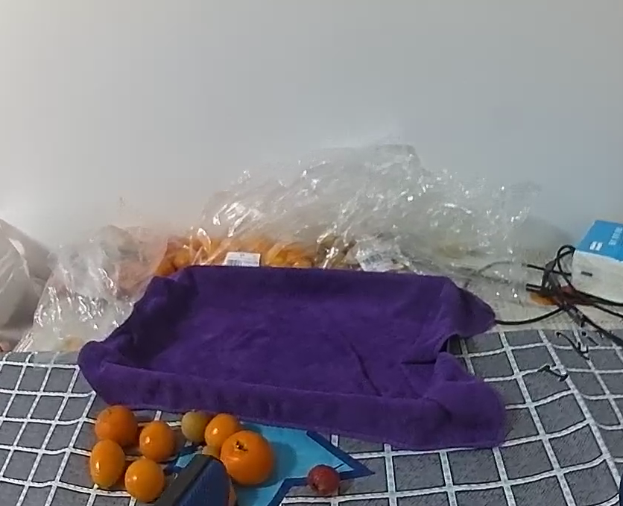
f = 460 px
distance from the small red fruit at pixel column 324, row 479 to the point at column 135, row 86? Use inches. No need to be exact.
Estimated: 24 inches.

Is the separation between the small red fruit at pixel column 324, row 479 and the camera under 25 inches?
Yes

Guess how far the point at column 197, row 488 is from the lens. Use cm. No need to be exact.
Approximately 9 centimetres.

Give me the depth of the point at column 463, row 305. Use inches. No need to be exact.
The depth is 19 inches.

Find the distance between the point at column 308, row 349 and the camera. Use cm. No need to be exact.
Its depth is about 46 centimetres.

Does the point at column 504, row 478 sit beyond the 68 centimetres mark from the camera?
No

